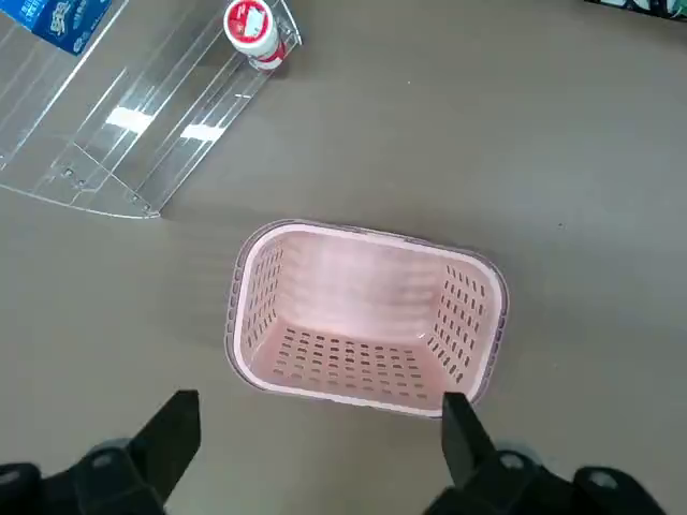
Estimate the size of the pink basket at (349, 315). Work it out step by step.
Physical span ≈ 29.9 cm
Opposite edges: (230, 296), (500, 339)
Span in the image = √((500 − 230)² + (339 − 296)²) = 273 px
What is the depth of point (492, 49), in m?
0.57
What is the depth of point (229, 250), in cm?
61.2
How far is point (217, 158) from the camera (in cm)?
58.7
